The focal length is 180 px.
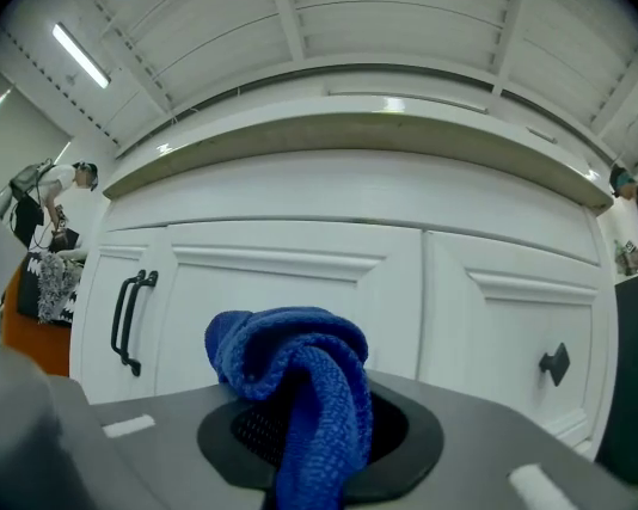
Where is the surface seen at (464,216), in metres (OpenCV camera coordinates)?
(0.128, -0.037, 0.134)

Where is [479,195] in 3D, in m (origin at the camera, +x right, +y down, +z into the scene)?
(0.155, -0.063, 0.139)

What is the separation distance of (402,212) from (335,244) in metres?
0.064

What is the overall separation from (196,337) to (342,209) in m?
0.174

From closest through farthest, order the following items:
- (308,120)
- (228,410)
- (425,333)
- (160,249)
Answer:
1. (228,410)
2. (425,333)
3. (308,120)
4. (160,249)

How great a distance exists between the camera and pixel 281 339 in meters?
0.069

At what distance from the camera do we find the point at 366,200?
6.08 inches

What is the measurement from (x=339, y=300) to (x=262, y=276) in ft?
0.220

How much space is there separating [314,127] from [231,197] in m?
0.115

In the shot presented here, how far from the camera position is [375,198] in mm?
153

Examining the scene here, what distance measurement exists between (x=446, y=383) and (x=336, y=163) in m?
0.214

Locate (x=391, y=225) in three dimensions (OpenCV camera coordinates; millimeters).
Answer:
(59, -25, 142)

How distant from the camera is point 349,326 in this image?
7.5cm

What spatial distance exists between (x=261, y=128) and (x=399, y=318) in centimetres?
22.6

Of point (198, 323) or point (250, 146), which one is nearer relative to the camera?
point (198, 323)

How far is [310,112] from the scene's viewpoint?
0.159 m

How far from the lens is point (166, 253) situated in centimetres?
17.9

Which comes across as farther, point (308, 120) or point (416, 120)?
point (308, 120)

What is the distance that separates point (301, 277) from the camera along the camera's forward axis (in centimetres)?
13.9

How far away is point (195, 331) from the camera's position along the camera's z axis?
13.8 cm

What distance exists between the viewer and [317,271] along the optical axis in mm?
138

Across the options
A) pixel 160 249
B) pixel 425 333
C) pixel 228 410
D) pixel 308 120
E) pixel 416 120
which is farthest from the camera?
pixel 160 249

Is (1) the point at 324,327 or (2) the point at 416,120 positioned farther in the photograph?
(2) the point at 416,120
